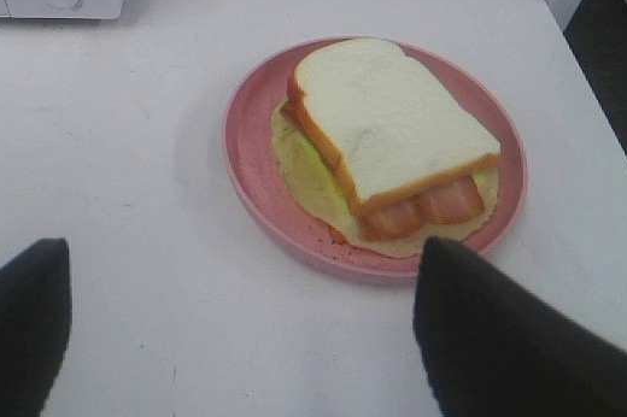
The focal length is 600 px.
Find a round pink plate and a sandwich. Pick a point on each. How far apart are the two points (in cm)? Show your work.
Round pink plate: pixel (247, 133), depth ≈ 44.6 cm
Sandwich: pixel (381, 154), depth ≈ 38.4 cm
Offset across the image ≈ 8.6 cm
Depth offset = 44.6 − 38.4 = 6.2 cm
Distance = √(offset across the image² + depth offset²) = √(8.6² + 6.2²) = 10.6 cm
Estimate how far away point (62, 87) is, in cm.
48.8
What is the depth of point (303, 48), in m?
0.479
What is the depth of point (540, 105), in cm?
48.6
